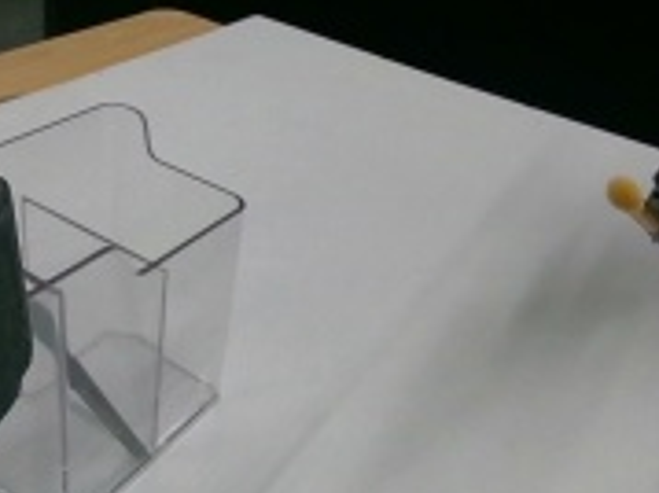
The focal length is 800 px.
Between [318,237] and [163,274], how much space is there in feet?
0.626

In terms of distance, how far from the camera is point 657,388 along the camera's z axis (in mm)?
355

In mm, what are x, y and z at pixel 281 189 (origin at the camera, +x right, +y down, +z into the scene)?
(-27, -32, 453)

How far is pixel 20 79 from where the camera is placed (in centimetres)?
56.1

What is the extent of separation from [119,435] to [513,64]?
0.945 m

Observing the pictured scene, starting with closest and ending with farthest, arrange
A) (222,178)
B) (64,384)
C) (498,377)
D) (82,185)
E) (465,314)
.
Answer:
(64,384)
(82,185)
(498,377)
(465,314)
(222,178)

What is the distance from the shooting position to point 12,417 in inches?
7.76

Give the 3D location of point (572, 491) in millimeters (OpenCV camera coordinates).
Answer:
(90, 91, 296)

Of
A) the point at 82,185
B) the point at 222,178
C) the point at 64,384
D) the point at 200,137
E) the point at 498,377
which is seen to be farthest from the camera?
the point at 200,137

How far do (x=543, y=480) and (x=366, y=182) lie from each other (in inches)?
8.93

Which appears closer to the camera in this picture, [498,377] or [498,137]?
[498,377]

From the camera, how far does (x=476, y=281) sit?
1.335 feet

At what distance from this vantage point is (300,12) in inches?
50.95

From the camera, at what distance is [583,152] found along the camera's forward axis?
0.564 meters

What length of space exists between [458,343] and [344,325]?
0.170 ft

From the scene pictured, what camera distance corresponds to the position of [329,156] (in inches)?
19.58

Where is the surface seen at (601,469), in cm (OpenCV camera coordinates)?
(10.5, 8.6, 30.8)

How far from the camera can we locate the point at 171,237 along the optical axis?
280 millimetres

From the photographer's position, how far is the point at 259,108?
541 mm

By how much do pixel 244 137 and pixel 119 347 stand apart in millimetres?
291

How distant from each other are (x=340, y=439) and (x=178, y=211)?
0.104m

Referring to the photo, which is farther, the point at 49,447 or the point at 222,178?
the point at 222,178

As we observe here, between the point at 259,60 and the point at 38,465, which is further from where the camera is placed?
the point at 259,60
